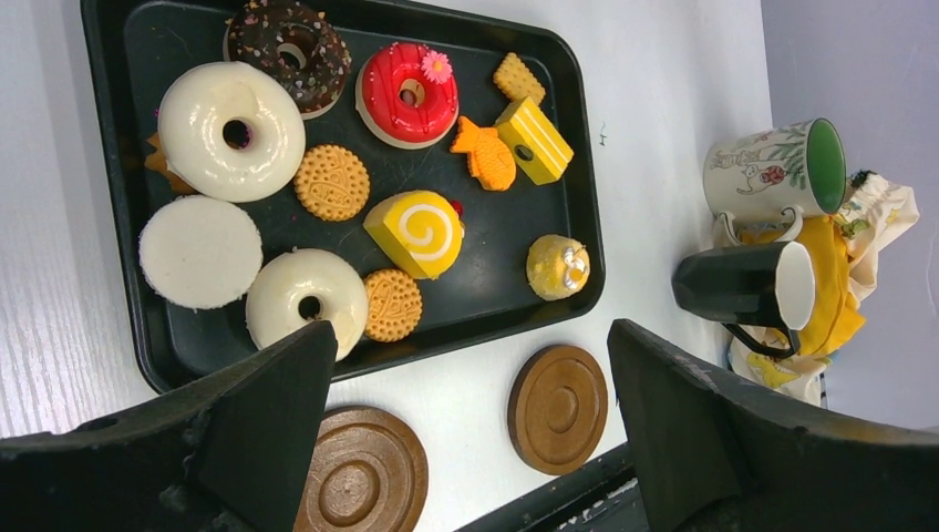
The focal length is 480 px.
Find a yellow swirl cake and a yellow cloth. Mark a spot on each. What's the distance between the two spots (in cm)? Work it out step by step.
Yellow swirl cake: at (415, 231), depth: about 30.7 cm
Yellow cloth: at (825, 278), depth: about 50.0 cm
Offset in the image plane: about 40.9 cm
Depth offset = 50.0 - 30.7 = 19.3 cm
Straight-line distance = sqrt(offset in the image plane^2 + depth offset^2) = sqrt(40.9^2 + 19.3^2) = 45.2 cm
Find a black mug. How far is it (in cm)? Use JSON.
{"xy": [741, 285], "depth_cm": 45.1}
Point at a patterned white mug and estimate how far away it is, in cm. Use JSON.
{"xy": [774, 166], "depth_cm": 49.8}
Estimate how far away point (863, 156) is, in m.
0.662
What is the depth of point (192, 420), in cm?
7.4
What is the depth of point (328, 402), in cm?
30.6
